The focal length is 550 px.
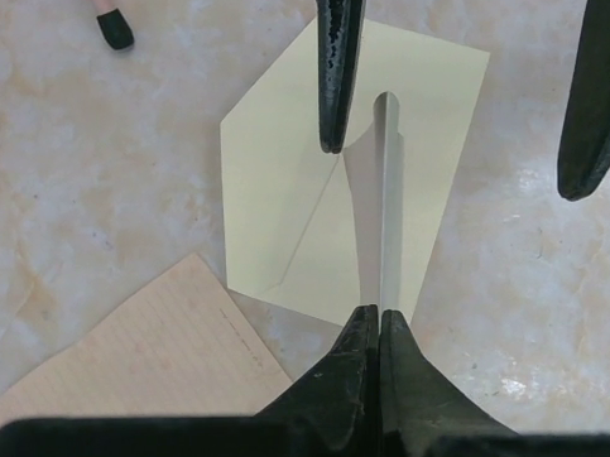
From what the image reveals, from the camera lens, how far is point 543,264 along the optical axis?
0.355 m

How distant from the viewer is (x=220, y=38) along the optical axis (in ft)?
1.402

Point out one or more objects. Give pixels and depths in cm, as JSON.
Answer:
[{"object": "envelope", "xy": [277, 192], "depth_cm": 39.6}]

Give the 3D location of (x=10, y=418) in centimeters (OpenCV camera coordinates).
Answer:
(-20.0, 13.1, 39.6)

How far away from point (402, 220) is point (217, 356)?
157 mm

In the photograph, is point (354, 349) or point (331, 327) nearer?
point (354, 349)

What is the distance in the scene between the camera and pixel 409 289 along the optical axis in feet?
1.200

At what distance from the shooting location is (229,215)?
15.66 inches

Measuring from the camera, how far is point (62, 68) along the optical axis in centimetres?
44.5

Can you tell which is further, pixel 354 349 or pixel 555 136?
pixel 555 136

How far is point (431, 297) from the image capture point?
36.4 cm

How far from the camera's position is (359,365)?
0.098 meters

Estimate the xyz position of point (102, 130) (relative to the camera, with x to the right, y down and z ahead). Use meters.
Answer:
(-0.147, -0.072, 0.429)

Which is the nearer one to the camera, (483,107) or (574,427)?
(574,427)

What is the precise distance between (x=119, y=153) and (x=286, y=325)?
178 mm

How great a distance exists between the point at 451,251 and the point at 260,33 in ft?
0.710

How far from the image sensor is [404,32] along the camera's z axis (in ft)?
1.321

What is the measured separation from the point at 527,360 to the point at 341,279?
0.448 ft
